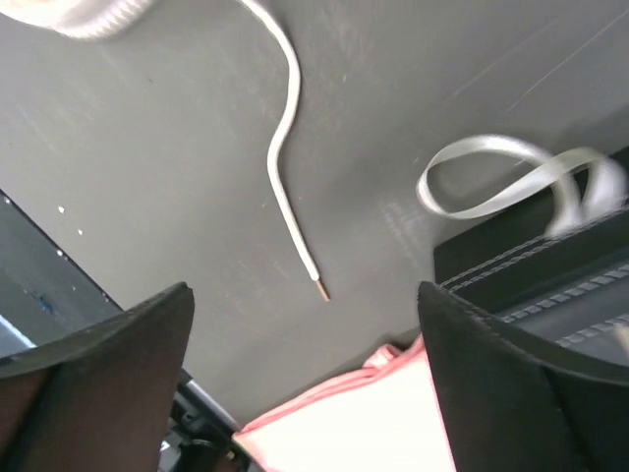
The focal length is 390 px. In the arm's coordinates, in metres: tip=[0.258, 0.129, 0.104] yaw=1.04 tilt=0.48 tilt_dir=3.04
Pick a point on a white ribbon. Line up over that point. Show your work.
White ribbon: pixel (605, 192)
Going straight down, the gripper lands at: (340, 207)
Error right in the image ≈ 0.121 m
Error up in the image ≈ 0.031 m
Image right, in the arm's axes = (cos(yaw), sin(yaw)) = (cos(1.04), sin(1.04)) = (0.506, 0.862)
Image up, in the arm's axes = (-sin(yaw), cos(yaw)) = (-0.862, 0.506)
Move = error right * image right + error up * image up = 0.121 * (0.506, 0.862) + 0.031 * (-0.862, 0.506) = (0.035, 0.120) m
New position = tip + move = (0.258, 0.129) + (0.035, 0.120) = (0.293, 0.249) m
Distance to move = sqrt(0.035^2 + 0.120^2) = 0.125 m
Lined up before moving (within 0.02 m)? 0.125 >= 0.02, so no
